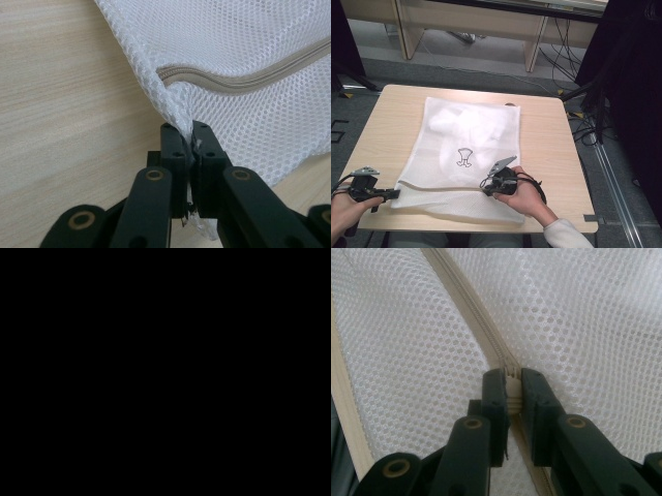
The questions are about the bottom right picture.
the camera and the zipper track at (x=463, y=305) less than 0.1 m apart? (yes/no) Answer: No
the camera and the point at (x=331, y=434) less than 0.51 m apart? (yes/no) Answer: Yes
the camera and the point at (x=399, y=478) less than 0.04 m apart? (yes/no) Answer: No
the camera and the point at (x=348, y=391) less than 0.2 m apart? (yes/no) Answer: Yes
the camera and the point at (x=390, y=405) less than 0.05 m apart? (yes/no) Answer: No
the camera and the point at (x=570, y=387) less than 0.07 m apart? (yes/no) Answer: No
